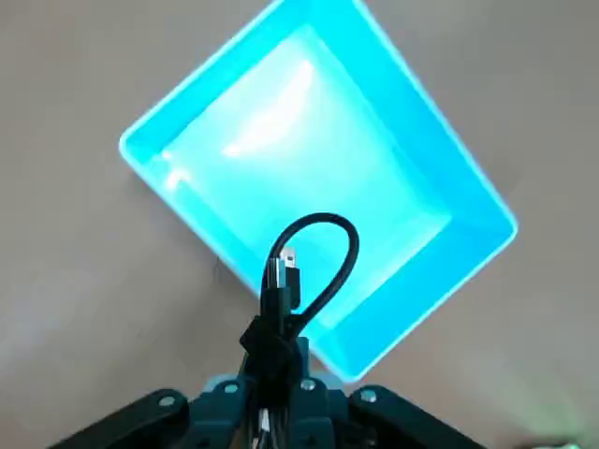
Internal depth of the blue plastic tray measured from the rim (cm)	9.9
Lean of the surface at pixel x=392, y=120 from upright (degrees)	5
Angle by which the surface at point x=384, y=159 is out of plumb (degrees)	87
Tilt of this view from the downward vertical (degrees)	12
